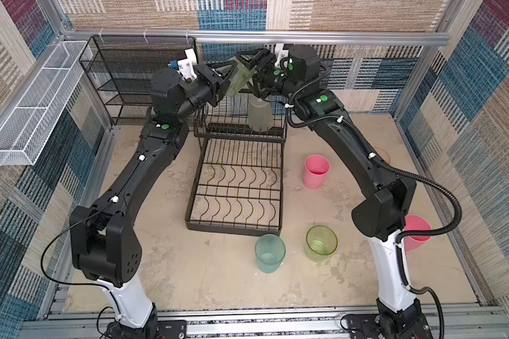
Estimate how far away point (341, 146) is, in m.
0.604
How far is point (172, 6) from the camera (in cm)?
91.0
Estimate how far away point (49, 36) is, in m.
0.912
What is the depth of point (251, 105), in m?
0.868
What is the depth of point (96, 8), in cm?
90.9
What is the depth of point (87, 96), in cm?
112.3
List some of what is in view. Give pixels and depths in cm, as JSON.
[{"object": "black two-tier dish rack", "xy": [237, 182], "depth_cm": 101.5}, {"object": "black mesh shelf rack", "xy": [117, 70], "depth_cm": 108.5}, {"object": "opaque pink cup", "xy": [315, 173], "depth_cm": 93.4}, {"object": "white wire mesh basket", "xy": [23, 136], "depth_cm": 72.1}]
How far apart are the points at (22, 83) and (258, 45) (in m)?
0.695
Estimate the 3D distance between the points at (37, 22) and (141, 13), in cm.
28.5
